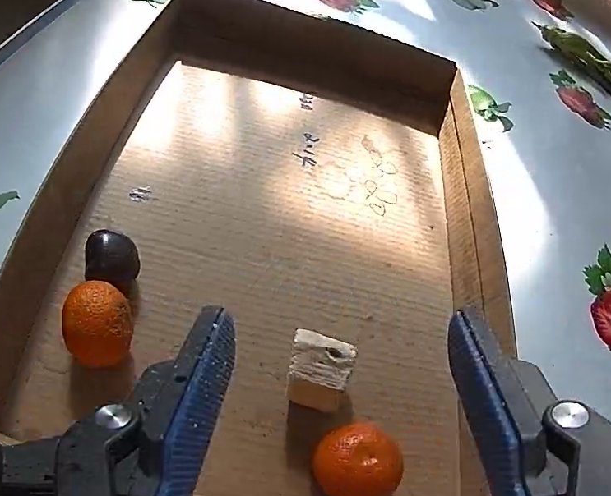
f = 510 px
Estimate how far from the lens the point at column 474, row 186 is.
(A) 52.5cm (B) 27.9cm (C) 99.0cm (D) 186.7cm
(B) 27.9cm
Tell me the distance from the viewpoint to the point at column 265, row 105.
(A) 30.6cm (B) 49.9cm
(A) 30.6cm
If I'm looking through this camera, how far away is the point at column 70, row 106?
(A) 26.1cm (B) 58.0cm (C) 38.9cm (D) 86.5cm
(A) 26.1cm
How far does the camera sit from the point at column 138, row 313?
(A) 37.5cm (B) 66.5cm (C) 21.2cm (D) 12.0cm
(C) 21.2cm
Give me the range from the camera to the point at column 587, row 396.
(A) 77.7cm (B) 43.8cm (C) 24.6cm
(C) 24.6cm
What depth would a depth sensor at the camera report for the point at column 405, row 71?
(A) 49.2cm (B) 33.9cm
(B) 33.9cm
